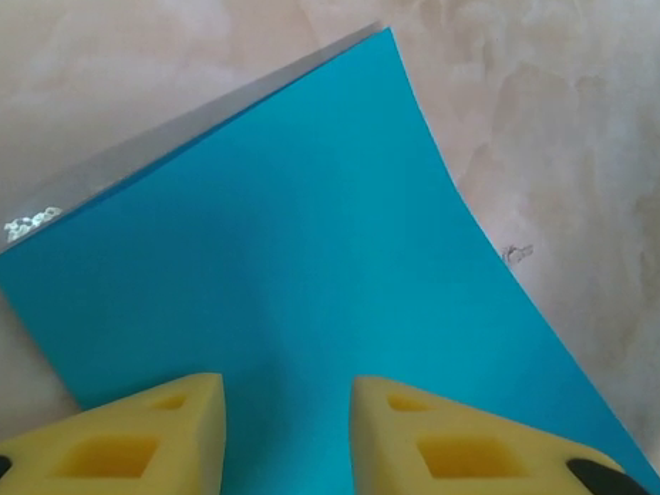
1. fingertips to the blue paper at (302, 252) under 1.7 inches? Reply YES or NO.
YES
